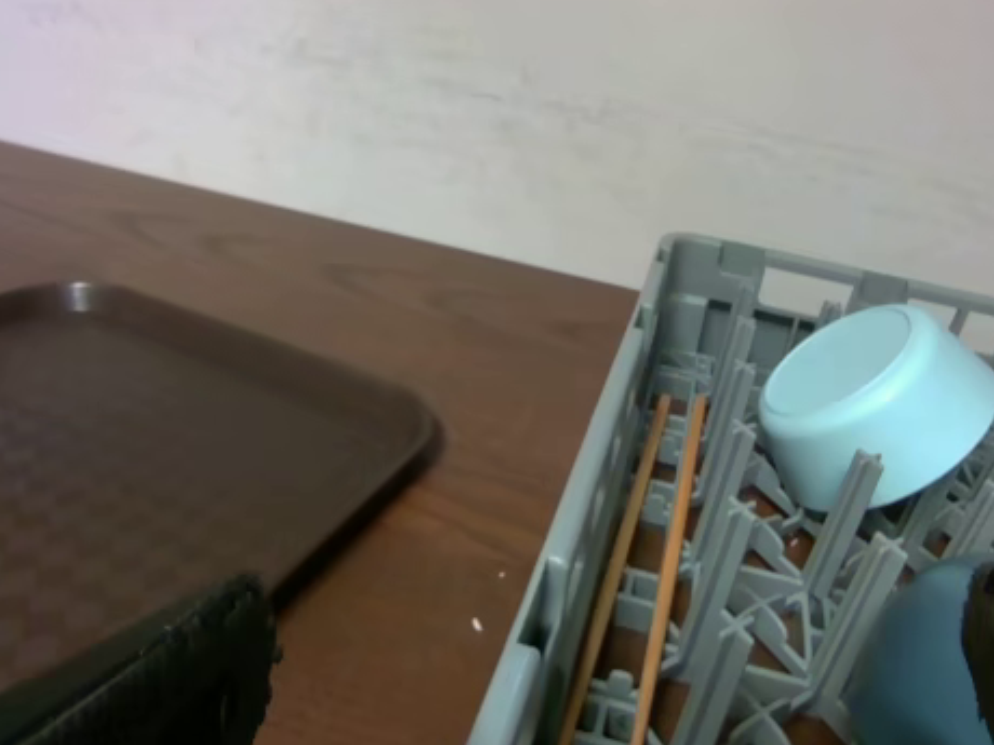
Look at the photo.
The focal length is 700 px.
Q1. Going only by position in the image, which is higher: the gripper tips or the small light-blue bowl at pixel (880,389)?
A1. The small light-blue bowl at pixel (880,389) is higher in the image.

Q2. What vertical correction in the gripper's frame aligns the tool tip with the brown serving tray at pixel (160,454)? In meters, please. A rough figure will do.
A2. You'd move 0.11 m down.

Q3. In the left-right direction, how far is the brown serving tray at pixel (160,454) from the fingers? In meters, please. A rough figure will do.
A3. From here, 0.22 m to the left.

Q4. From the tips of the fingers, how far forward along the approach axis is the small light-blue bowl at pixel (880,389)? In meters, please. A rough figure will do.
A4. Roughly 0.21 m ahead of the tips.

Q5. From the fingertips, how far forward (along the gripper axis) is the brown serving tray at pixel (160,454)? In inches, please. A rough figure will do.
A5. I'd say 9 in.

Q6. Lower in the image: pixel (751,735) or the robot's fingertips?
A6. Pixel (751,735) is lower in the image.

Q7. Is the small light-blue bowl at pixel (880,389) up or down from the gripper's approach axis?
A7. Move down.

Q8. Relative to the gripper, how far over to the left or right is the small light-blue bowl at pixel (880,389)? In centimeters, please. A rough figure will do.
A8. Around 12 cm to the right.

